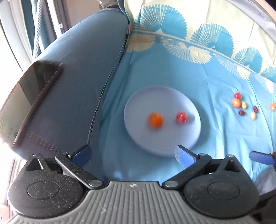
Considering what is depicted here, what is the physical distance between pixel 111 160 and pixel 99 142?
0.05 metres

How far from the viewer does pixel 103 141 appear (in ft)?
0.92

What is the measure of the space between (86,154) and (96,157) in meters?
0.13

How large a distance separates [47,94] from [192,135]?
323 millimetres

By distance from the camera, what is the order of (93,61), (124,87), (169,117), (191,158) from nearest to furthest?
(191,158), (93,61), (169,117), (124,87)

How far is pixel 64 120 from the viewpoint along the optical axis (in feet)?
0.61

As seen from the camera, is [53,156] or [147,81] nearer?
[53,156]

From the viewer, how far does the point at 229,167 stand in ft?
0.24

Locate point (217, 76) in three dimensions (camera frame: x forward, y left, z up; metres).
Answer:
(0.455, -0.361, 0.166)

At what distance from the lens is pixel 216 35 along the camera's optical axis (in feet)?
1.53

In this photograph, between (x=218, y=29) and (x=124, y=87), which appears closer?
(x=124, y=87)

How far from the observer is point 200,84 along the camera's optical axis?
42.1cm

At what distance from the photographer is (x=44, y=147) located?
0.474 feet

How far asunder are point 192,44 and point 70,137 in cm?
67.0

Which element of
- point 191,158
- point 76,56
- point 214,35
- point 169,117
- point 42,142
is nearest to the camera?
point 191,158

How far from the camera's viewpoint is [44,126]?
154mm

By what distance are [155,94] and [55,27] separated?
665mm

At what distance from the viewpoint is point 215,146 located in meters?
0.30

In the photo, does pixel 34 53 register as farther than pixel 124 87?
Yes

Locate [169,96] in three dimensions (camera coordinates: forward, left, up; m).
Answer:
(0.360, -0.102, 0.054)

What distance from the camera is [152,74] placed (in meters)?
0.43

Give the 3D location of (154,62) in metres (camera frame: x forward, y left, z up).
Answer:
(0.467, -0.079, 0.205)

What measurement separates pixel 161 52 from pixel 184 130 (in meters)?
0.37
